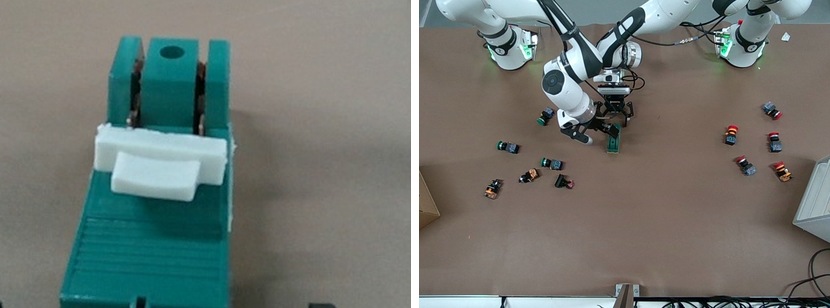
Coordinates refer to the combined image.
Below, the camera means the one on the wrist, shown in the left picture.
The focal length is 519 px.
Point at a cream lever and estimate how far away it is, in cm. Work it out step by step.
Location: (158, 162)
Edge pixels: (96, 157), (223, 172)
Span in the image = sqrt((223 - 96)**2 + (172 - 157)**2) = 128 px
True span ~ 3.7 cm
Depth = focal length * true span / span in the image = 519 * 3.7 / 128 = 15.0 cm
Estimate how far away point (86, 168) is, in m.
0.207
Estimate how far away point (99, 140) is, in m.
0.148
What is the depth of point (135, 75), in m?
0.177
